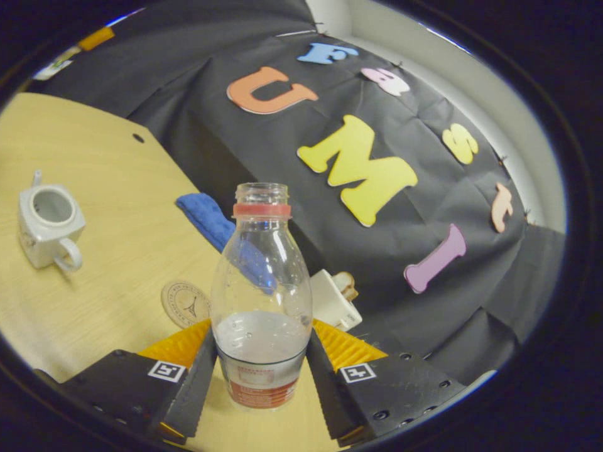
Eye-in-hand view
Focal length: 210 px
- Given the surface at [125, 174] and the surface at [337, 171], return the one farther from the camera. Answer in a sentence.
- Given the surface at [125, 174] and the surface at [337, 171], the farther one from the lens is the surface at [337, 171].
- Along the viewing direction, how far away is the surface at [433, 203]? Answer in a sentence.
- The depth of the surface at [433, 203] is 630 millimeters.
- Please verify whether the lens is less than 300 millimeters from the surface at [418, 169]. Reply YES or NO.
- NO
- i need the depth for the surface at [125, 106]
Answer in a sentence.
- The surface at [125, 106] lies at roughly 491 millimeters from the camera.
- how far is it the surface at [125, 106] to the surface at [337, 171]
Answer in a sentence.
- The distance from the surface at [125, 106] to the surface at [337, 171] is 1043 millimeters.
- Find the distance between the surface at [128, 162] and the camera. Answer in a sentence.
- Relative to the camera, the surface at [128, 162] sits at a depth of 365 millimeters.
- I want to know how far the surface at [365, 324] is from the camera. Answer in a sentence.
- The range from the camera to the surface at [365, 324] is 623 millimeters.
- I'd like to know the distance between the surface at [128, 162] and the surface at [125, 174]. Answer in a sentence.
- Going straight from the surface at [128, 162] to the surface at [125, 174] covers 85 millimeters.
